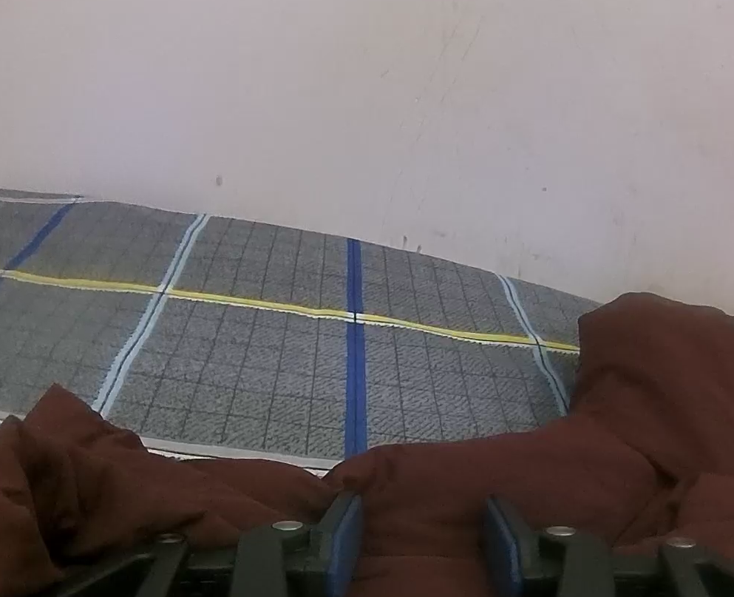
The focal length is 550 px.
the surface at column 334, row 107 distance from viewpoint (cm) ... 35.7
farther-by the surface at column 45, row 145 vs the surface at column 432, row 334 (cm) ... 7.8
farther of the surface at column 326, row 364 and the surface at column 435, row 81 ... surface at column 435, row 81
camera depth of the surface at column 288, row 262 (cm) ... 33.9
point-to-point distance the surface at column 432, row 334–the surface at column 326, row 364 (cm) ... 6.8
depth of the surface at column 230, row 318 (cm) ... 27.3
